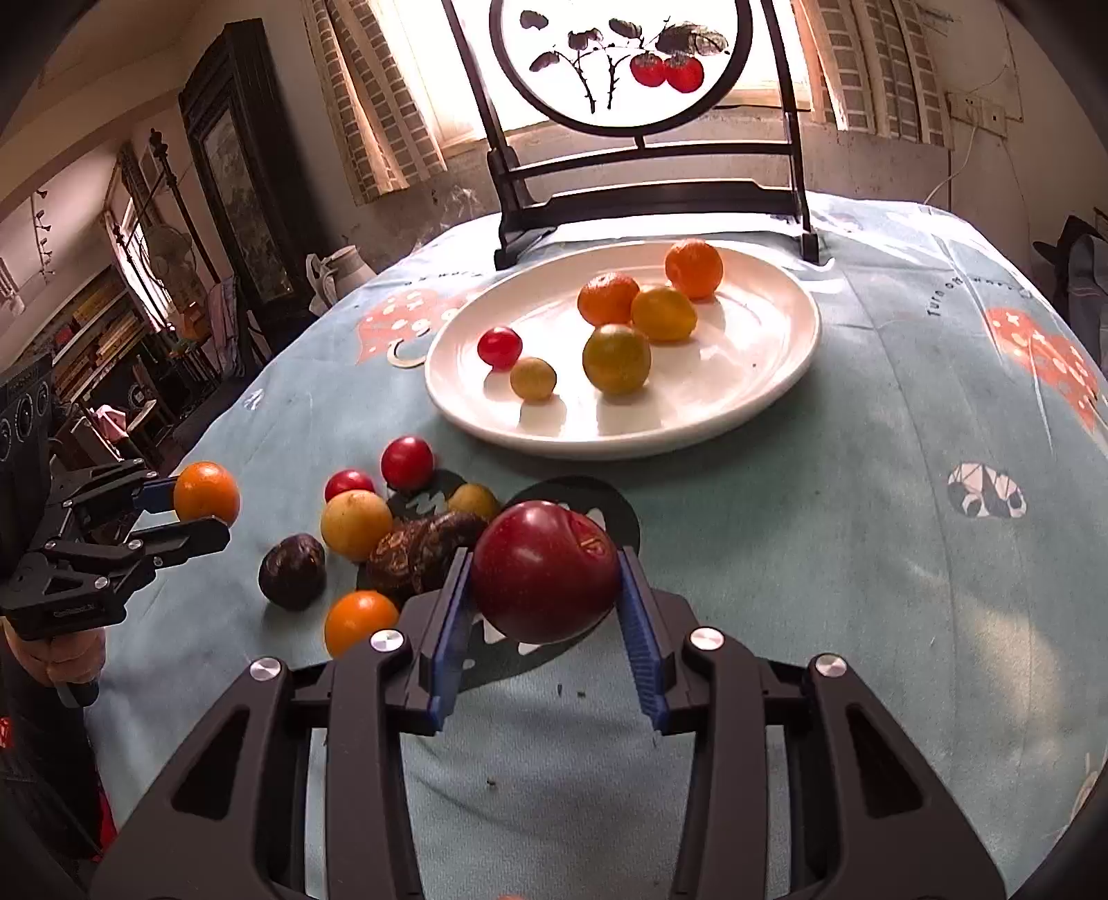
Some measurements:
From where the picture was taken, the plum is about 4 in away.
